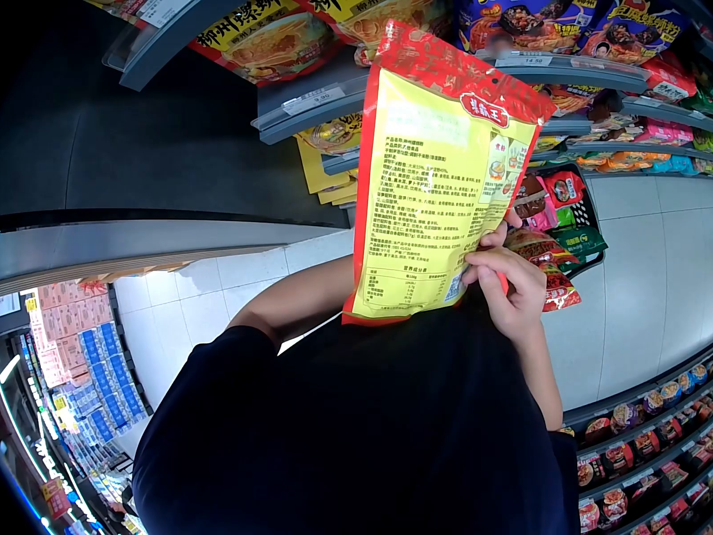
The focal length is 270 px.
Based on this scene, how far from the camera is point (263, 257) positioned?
167.1cm

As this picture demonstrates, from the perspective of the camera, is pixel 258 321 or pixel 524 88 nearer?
pixel 524 88

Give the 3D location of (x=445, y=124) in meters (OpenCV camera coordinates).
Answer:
(0.060, -0.101, 0.165)

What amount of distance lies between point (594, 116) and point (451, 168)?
744 millimetres

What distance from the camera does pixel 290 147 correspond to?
0.838 meters

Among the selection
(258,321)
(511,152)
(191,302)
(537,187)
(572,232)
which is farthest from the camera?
(191,302)

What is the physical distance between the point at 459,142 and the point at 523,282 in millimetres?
144

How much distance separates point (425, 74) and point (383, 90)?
35 millimetres

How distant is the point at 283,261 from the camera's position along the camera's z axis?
1.587 m

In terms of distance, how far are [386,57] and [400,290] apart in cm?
18.9

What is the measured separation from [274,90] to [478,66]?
427 millimetres

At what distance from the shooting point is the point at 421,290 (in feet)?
0.800

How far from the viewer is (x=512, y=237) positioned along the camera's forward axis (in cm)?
72.5

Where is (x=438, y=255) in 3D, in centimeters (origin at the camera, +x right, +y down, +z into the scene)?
(6.9, -1.1, 22.3)

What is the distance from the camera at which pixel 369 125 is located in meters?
0.168

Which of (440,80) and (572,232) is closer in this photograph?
(440,80)

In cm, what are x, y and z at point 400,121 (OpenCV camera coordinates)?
(2.7, -9.7, 16.2)

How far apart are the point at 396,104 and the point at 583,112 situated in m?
0.765

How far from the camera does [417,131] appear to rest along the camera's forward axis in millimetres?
164

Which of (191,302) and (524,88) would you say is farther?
(191,302)

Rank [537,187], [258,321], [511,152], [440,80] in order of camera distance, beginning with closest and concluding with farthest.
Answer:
[440,80] < [511,152] < [258,321] < [537,187]

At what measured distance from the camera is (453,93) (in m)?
0.167

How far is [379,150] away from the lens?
0.585 ft
